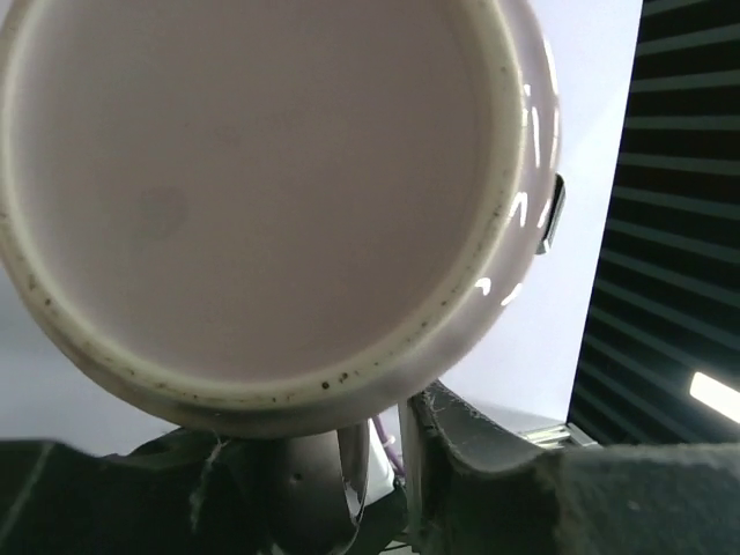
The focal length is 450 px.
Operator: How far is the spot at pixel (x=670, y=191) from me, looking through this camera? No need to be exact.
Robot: 1879 mm
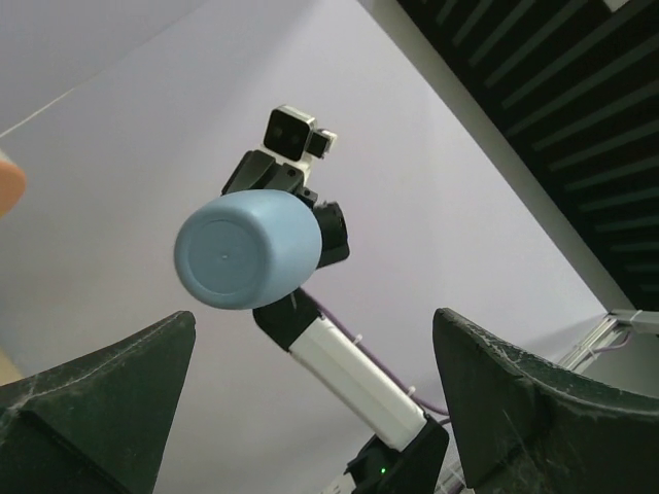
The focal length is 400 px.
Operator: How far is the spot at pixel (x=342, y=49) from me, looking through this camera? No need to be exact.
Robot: 823 mm
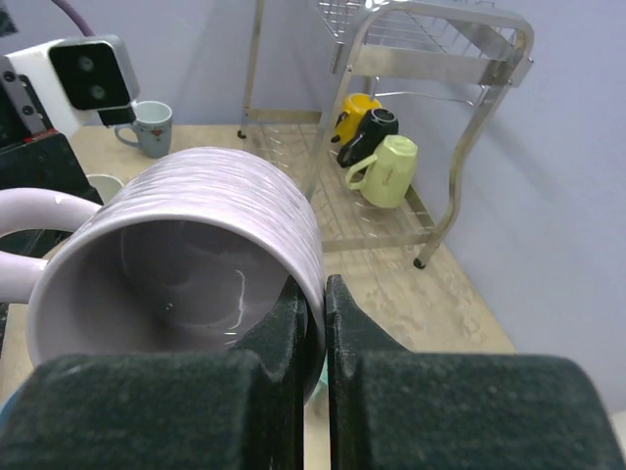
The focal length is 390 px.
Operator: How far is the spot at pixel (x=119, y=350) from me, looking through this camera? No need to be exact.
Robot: 148 mm
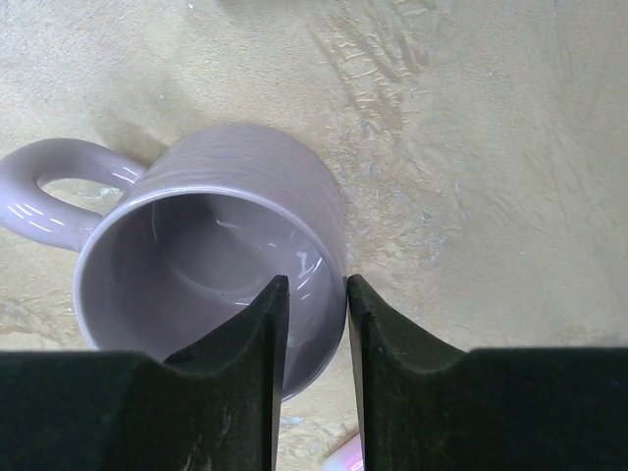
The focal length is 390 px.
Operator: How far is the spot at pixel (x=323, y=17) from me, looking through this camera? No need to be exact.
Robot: 168 mm
